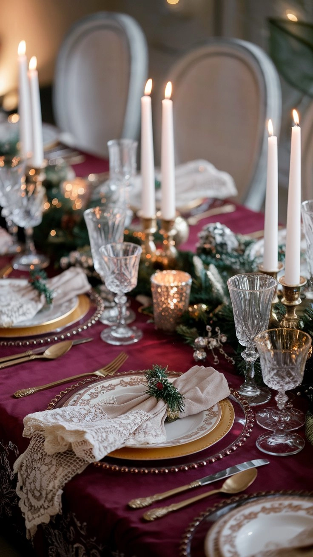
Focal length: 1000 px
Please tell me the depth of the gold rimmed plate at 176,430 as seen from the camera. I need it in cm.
155
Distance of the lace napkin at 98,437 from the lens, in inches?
58
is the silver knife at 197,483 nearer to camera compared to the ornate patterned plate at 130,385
Yes.
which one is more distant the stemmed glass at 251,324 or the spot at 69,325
spot at 69,325
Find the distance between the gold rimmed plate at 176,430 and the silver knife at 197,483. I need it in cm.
13
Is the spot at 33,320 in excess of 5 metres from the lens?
No.
